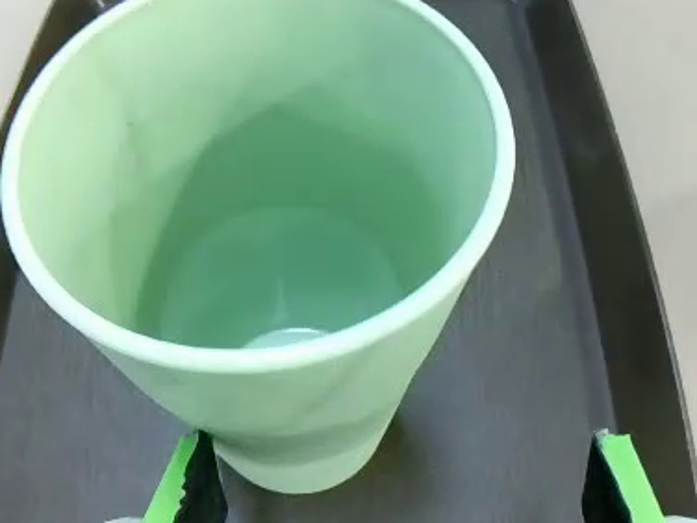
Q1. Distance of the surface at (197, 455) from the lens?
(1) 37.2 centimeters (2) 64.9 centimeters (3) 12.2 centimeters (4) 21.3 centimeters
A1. (3) 12.2 centimeters

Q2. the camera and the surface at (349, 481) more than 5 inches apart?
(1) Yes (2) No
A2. (1) Yes

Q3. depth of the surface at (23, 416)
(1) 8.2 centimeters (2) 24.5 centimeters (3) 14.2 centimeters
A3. (2) 24.5 centimeters

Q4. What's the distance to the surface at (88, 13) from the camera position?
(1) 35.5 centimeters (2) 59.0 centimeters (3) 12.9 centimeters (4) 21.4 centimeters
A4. (1) 35.5 centimeters

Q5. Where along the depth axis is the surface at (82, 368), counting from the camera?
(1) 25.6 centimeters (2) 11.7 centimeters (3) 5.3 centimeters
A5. (1) 25.6 centimeters

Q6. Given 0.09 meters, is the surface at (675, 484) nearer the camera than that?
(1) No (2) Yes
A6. (1) No

